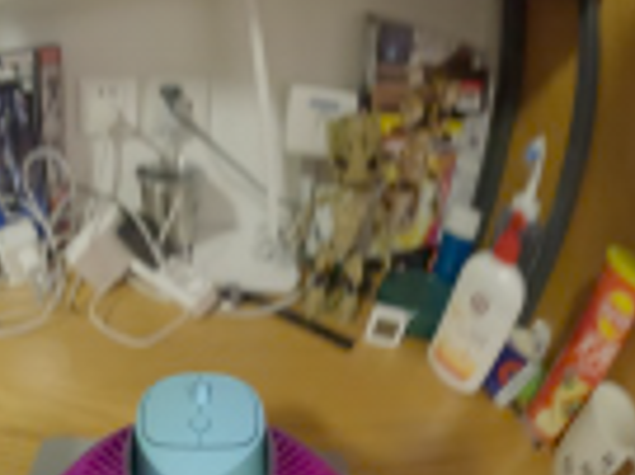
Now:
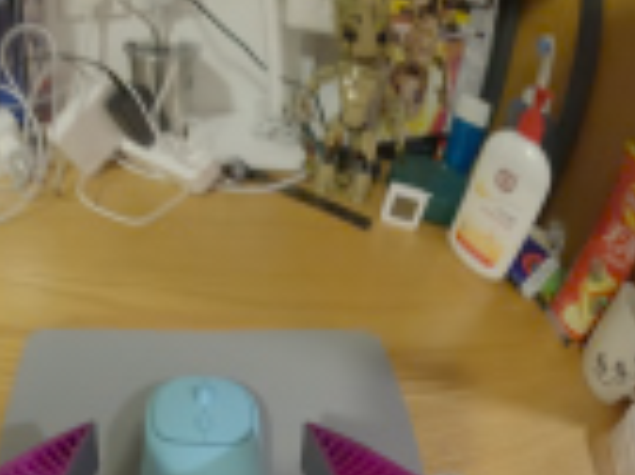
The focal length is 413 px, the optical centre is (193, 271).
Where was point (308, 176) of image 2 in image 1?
[299, 298]
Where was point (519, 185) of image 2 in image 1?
[491, 309]
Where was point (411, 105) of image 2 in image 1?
[404, 219]
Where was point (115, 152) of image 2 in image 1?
[125, 271]
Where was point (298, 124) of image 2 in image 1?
[294, 246]
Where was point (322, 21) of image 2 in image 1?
[318, 145]
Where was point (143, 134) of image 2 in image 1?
[150, 259]
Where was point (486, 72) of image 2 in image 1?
[479, 178]
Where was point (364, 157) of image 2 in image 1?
[350, 281]
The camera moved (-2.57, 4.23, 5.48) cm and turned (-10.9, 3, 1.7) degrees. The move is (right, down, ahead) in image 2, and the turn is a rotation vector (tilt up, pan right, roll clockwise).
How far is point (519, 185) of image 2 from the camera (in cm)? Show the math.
Same point in image 1: (491, 309)
Lens distortion: too large to triangulate
Estimated depth ≈ 27.6 cm
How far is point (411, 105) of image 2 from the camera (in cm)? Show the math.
Same point in image 1: (404, 219)
Lens distortion: too large to triangulate
Estimated depth ≈ 46.1 cm
